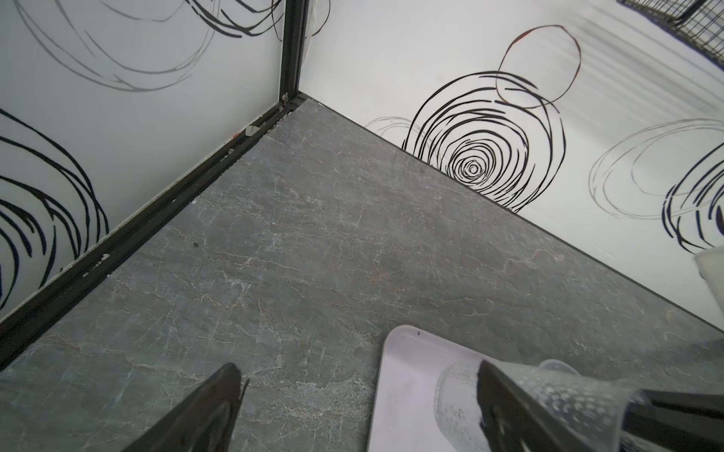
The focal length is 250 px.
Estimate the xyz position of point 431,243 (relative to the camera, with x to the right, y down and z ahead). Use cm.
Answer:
(11.9, 2.2, 42.1)

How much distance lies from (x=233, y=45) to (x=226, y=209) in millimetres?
234

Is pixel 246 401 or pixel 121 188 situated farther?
pixel 121 188

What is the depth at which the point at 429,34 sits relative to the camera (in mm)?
445

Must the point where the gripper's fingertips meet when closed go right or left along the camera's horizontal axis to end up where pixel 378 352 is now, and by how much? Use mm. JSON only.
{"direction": "right", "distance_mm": 22}

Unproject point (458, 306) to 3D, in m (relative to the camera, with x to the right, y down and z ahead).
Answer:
(0.143, 0.105, 0.370)

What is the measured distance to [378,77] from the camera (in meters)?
0.51

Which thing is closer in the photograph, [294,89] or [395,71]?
[395,71]

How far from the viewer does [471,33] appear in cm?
42.6

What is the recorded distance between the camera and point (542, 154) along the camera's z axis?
50.6cm

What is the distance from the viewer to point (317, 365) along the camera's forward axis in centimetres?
26.9

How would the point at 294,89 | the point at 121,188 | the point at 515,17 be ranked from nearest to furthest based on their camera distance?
the point at 121,188 → the point at 515,17 → the point at 294,89

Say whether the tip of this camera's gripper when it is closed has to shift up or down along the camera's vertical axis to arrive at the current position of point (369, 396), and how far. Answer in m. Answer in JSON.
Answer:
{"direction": "down", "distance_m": 0.114}

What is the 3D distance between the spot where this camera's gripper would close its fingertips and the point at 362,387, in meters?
0.21

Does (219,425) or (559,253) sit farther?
(559,253)

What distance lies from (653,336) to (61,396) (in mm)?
845

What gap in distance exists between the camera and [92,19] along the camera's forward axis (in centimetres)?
21.5

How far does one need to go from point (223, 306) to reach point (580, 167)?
652 mm

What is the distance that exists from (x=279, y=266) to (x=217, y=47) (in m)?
0.29

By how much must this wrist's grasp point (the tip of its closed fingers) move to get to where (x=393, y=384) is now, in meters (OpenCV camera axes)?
(0.037, 0.109, 0.185)

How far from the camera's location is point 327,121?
19.90 inches

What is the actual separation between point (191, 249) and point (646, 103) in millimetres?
697

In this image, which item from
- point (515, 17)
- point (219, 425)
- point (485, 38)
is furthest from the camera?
point (485, 38)

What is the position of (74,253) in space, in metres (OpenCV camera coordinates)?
(-0.320, 0.025, 0.283)

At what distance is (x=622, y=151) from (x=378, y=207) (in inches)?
17.97

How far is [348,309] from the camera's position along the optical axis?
0.31 meters

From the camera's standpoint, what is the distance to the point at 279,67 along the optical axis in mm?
506
